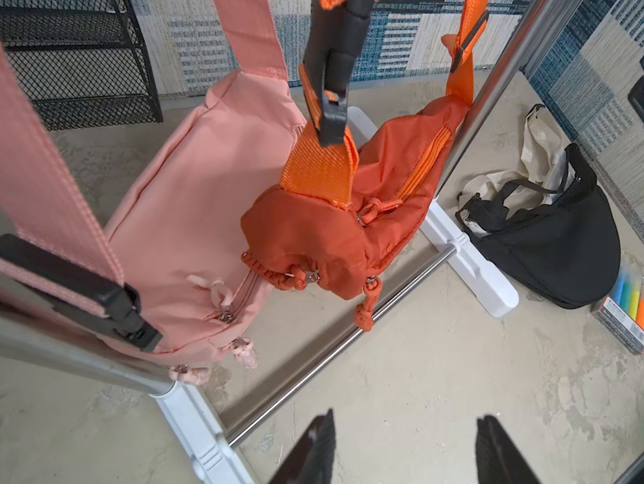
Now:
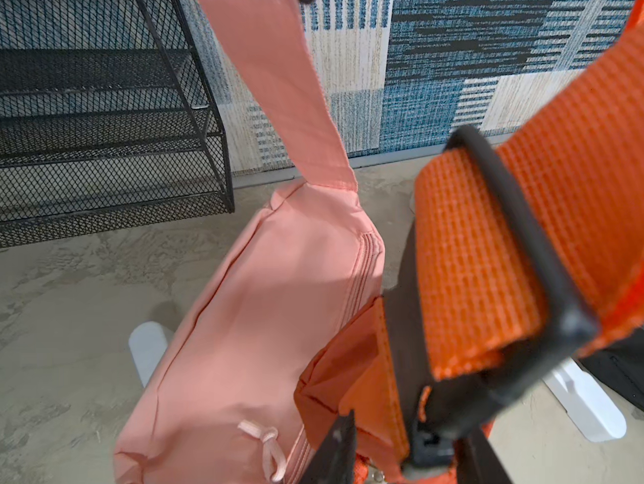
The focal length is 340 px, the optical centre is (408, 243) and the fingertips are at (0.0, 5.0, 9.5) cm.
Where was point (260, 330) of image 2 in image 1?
[200, 214]
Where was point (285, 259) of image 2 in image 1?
[221, 155]
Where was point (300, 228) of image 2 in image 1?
[235, 124]
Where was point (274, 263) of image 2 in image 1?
[211, 157]
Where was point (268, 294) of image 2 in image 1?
[206, 184]
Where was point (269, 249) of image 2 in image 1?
[206, 144]
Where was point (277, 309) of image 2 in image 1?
[215, 196]
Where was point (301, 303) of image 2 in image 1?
[238, 189]
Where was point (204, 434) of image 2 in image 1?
[157, 289]
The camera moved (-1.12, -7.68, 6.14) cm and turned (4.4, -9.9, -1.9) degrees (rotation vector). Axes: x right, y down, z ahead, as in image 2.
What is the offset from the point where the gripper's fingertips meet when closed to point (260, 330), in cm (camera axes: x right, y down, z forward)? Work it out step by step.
Same point in image 1: (200, 214)
Lens distortion: small, but non-square pixels can throw off triangulation
Depth ≈ 28.2 cm
Right of the camera ≈ -12.3 cm
Down from the camera ≈ 6.8 cm
Offset = (right, down, depth) - fingertips = (-12.3, 6.8, 28.2) - (0.0, 5.0, 9.5) = (-12.3, 1.8, 18.7) cm
Is that point where the fingertips would close? no
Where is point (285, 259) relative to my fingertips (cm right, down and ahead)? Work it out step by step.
Same point in image 1: (221, 155)
Lens distortion: small, but non-square pixels can throw off triangulation
Depth ≈ 29.8 cm
Right of the camera = (x - centre x) * depth / focal length = (285 - 408) * 29.8 / 340 = -10.8 cm
Down from the camera = (y - centre y) * depth / focal length = (259 - 243) * 29.8 / 340 = 1.4 cm
Offset = (right, down, depth) - fingertips = (-10.8, 1.4, 29.8) - (0.0, 5.0, 9.5) = (-10.8, -3.6, 20.3) cm
Is that point where the fingertips would close? no
